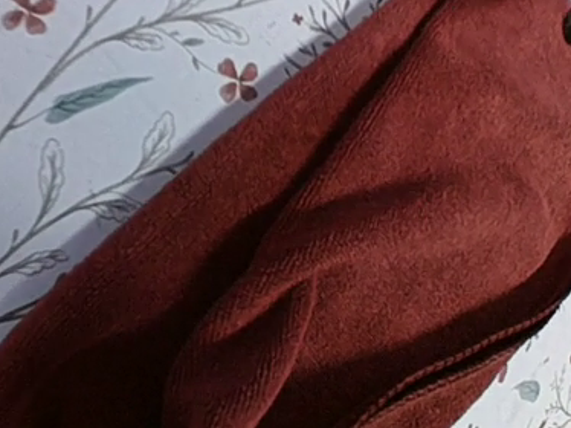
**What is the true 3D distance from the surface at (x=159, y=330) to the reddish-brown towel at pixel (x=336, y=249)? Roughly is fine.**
I'd say 2 in.

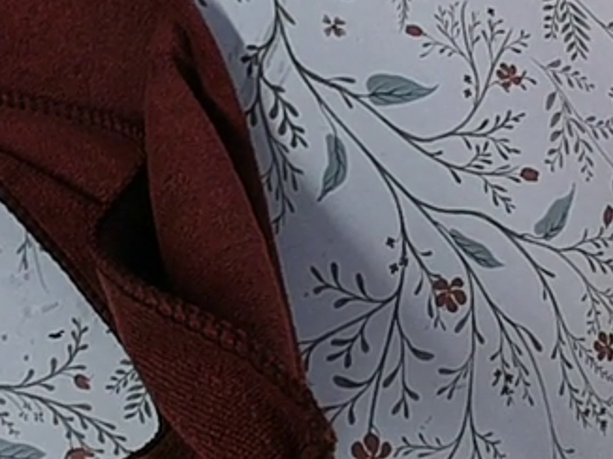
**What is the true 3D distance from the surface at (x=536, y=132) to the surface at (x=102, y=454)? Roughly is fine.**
I'd say 9 in.

